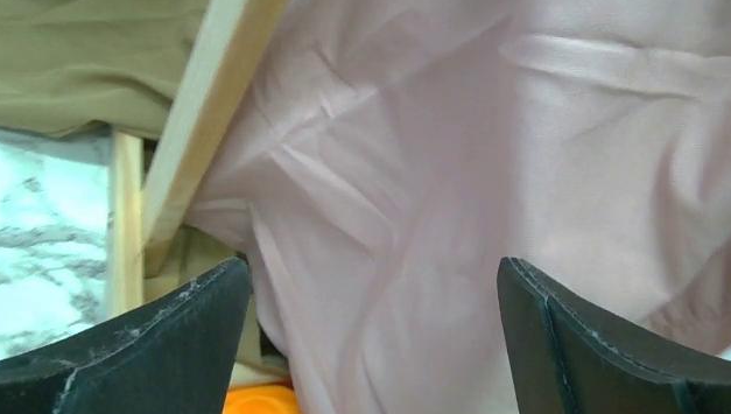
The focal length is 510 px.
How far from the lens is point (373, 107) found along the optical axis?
0.246 metres

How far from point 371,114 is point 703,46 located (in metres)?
0.141

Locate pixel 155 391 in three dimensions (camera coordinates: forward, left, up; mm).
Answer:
(93, 38, -33)

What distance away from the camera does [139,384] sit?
0.287 ft

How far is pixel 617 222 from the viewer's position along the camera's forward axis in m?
0.171

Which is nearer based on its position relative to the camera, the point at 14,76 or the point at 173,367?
the point at 173,367

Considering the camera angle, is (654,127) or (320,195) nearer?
(654,127)

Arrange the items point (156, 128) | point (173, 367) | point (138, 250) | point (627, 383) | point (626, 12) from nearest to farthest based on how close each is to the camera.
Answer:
point (627, 383) < point (173, 367) < point (626, 12) < point (138, 250) < point (156, 128)

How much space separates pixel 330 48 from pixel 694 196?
0.563 feet

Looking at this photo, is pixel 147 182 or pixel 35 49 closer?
pixel 147 182

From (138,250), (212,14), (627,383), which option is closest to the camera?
(627,383)

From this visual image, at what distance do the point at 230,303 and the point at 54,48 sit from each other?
1.328ft

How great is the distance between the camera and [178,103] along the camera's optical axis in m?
0.296

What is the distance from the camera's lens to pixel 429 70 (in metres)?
0.224

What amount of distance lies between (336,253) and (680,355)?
21.4 centimetres

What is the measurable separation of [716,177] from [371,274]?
0.159 meters

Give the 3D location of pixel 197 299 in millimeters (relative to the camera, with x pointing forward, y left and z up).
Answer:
(112, 36, -20)

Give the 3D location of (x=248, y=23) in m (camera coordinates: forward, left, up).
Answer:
(0.216, 0.049, 0.077)

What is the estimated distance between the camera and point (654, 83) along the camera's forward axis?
0.160 meters

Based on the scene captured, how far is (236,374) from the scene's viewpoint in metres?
0.330

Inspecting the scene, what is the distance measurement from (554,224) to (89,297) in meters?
0.331

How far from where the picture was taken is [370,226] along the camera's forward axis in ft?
0.853

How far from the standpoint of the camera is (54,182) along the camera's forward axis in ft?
1.301
